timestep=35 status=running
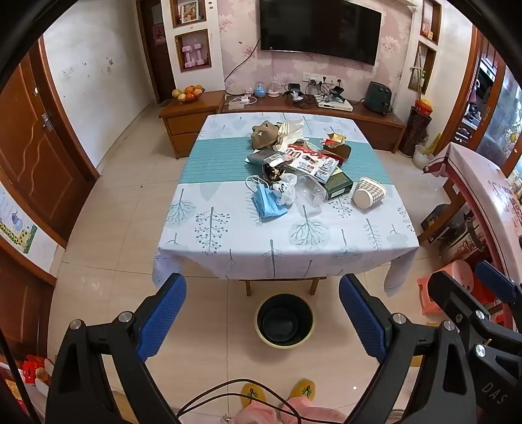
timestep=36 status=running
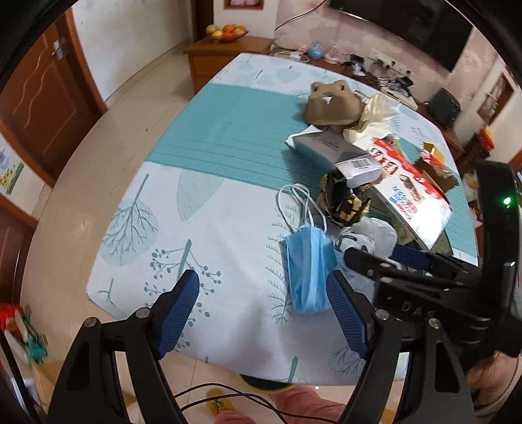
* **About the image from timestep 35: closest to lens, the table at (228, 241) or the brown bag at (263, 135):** table
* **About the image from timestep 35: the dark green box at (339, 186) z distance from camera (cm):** 48
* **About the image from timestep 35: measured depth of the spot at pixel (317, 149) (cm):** 63
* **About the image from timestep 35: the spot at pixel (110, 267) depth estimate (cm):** 106
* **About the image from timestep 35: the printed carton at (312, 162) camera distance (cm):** 51
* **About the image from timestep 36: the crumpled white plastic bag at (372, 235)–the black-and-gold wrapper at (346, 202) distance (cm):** 4
